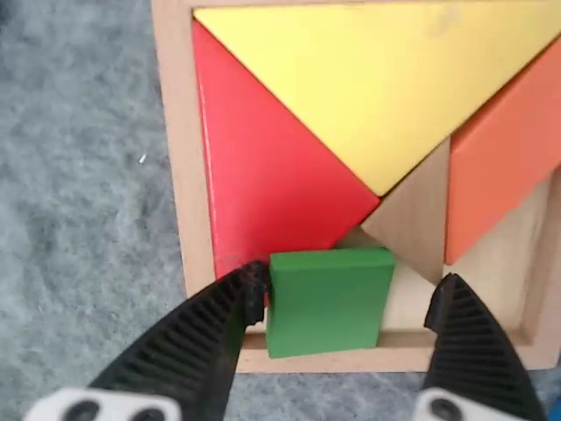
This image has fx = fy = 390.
the square wooden tray located at <180, 175> camera distance: 112 mm
the large yellow triangle located at <368, 79> camera distance: 102 mm
the point at <106, 21> camera distance: 105 mm
the glossy green square block located at <329, 299> camera distance: 119 mm
the red triangle located at <264, 175> camera distance: 110 mm
